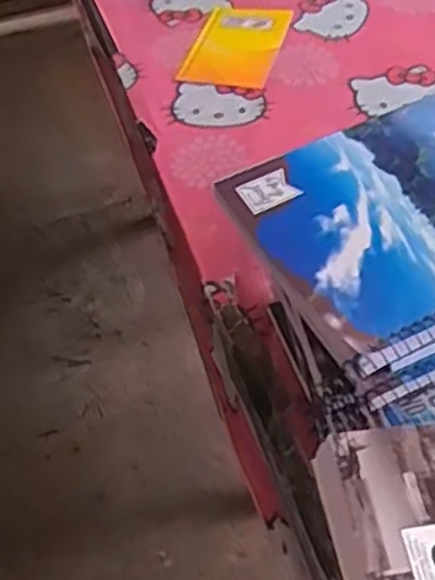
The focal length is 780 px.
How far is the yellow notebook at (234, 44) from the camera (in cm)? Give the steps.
Endpoints: (175, 80), (294, 12)
True span: about 12.6 cm
Apparent span = sqrt((294 - 175)^2 + (80 - 12)^2) = 137 px
Depth = focal length * true span / apparent span = 780 * 12.6 / 137 = 71.7 cm
